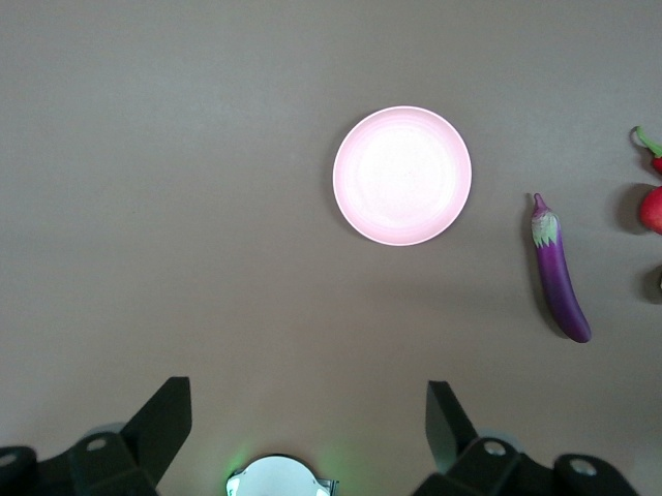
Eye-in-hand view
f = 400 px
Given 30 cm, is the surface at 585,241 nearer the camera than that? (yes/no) No
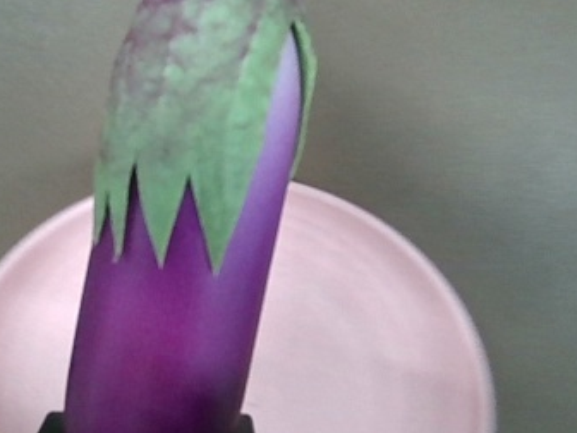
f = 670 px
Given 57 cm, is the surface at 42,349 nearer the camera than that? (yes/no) Yes
